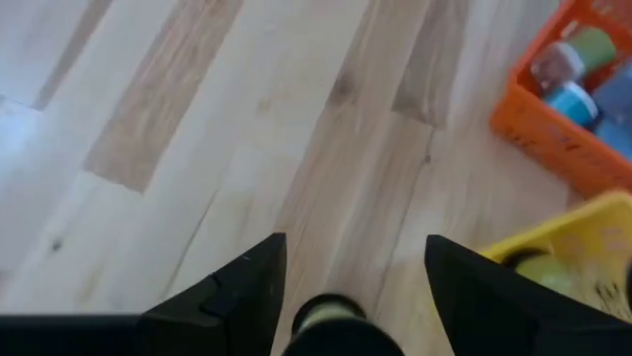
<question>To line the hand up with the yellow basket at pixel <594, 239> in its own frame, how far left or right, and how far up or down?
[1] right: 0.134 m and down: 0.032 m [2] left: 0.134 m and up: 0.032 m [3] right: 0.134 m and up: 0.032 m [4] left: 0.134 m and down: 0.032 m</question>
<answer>1</answer>
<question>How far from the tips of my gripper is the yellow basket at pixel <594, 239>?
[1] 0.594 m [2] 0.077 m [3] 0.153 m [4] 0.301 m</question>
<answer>3</answer>
